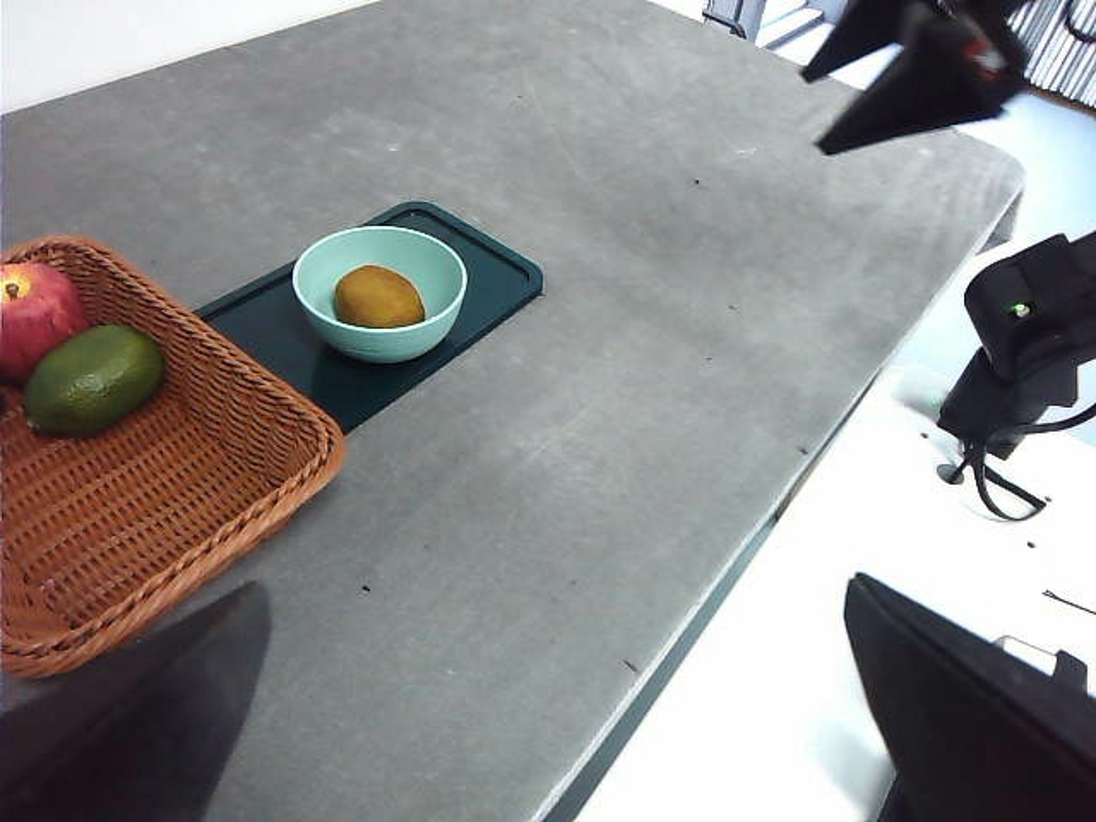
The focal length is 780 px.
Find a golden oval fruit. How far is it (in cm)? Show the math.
Position in the image: (379, 297)
Edge pixels: (334, 297), (420, 297)
Span in pixels = 420 - 334 = 86 px
Actual span ~ 6.1 cm
Depth = focal length * actual span / span in pixels = 780 * 6.1 / 86 = 55.3 cm
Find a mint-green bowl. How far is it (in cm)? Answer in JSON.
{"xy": [369, 343], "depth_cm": 53.7}
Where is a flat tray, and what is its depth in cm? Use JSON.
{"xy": [488, 264], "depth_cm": 66.8}
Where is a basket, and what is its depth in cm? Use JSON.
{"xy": [156, 497], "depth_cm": 46.7}
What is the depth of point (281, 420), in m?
0.462
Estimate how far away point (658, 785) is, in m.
0.397
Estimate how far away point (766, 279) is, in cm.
70.2
